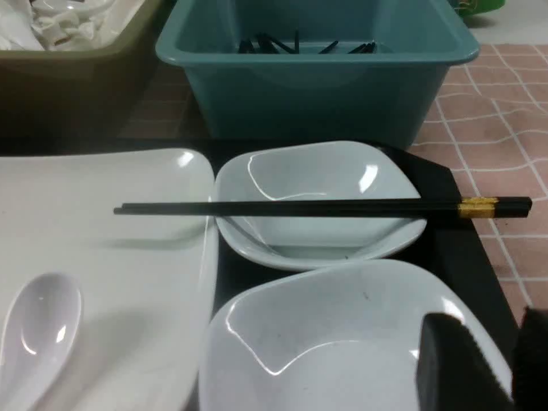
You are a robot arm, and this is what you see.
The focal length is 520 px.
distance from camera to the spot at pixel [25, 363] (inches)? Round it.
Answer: Roughly 11 in.
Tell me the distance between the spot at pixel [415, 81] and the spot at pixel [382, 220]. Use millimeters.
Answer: 104 mm
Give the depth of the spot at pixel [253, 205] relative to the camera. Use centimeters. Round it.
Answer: The camera is 33 cm from the spot at pixel [253, 205].
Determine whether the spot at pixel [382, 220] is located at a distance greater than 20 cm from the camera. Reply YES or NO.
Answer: YES
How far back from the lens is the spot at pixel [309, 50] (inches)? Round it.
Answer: Approximately 24 in.
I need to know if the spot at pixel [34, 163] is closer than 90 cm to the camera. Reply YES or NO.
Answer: YES
